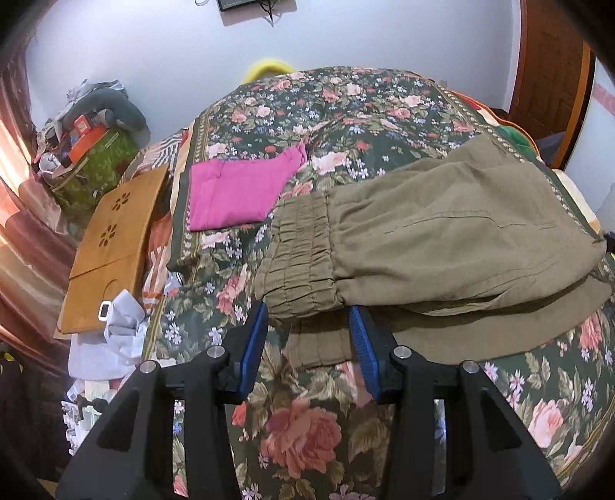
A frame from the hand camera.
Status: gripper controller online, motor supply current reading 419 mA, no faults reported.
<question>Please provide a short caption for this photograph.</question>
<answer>Gripper above garments on floral fabric</answer>
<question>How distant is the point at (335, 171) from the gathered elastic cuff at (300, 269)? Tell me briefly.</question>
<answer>Straight line: 0.198 metres.</answer>
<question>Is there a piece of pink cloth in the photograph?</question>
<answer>Yes, there is.</answer>
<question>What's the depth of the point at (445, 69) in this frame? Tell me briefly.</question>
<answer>Depth: 1.182 metres.</answer>
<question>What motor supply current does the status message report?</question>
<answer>419 mA</answer>
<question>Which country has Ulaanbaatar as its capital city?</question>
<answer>Ulaanbaatar is the capital city of Mongolia.</answer>
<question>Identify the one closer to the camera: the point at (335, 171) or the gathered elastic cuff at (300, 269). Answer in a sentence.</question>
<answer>The gathered elastic cuff at (300, 269) is the nearer one.</answer>
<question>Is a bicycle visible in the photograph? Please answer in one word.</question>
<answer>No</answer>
